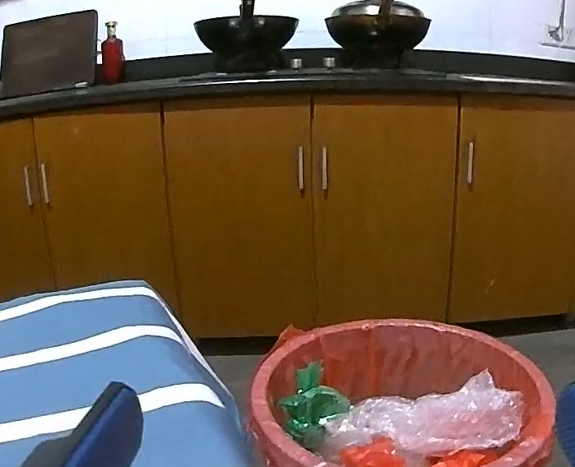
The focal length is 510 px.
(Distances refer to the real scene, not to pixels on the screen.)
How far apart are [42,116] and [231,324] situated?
78.3 cm

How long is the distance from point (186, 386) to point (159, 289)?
952 mm

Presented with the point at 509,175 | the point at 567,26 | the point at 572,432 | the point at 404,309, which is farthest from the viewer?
the point at 567,26

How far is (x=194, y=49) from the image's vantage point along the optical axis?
1.71 meters

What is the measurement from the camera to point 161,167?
127.3 cm

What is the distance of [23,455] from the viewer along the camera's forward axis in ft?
1.15

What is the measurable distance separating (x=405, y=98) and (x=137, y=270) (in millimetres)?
844

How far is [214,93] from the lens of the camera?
1.22 metres

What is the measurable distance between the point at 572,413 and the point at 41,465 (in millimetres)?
116

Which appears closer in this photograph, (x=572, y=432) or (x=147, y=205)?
(x=572, y=432)

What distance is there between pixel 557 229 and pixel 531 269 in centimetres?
13.8

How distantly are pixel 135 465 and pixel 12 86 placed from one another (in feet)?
5.84

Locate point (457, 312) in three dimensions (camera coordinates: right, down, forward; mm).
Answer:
(487, 226, 1385)

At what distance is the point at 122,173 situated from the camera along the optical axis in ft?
4.19

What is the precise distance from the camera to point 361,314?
139.0cm

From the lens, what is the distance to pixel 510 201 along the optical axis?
127.8 cm

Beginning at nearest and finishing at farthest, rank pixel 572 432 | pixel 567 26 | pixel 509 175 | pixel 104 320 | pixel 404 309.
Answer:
pixel 572 432
pixel 104 320
pixel 509 175
pixel 404 309
pixel 567 26

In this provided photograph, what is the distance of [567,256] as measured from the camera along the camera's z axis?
1322mm

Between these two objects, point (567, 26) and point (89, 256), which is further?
point (567, 26)

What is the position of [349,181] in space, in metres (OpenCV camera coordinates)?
(0.156, -0.133, 1.276)

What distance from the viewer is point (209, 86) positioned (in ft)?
3.94

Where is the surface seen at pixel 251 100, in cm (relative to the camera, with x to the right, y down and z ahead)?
(-9.4, -32.7, 122.2)

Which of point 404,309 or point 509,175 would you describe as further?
point 404,309
